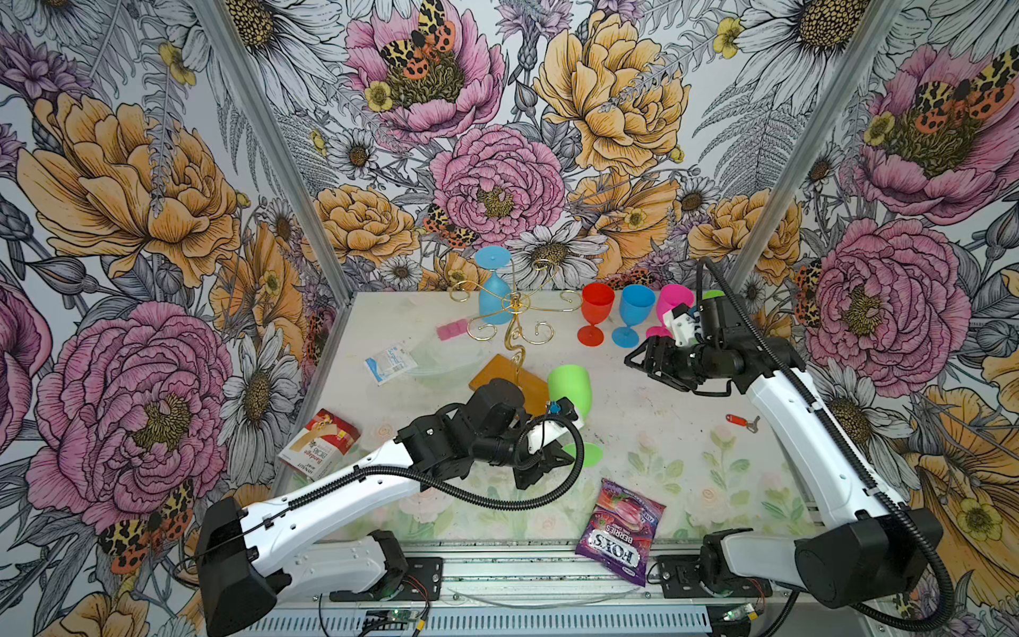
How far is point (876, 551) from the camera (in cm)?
38.7
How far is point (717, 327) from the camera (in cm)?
61.4
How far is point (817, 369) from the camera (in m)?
0.925
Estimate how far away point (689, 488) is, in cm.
86.9
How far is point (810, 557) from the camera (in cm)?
44.9
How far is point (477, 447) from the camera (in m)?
0.563
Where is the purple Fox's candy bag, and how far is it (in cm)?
(618, 534), 78.6 cm
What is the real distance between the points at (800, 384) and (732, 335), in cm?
12.0
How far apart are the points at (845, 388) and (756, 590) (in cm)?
44.8
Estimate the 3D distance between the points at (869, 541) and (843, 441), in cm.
10.3
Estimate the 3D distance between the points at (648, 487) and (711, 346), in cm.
39.5
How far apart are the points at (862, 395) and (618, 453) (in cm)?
49.9
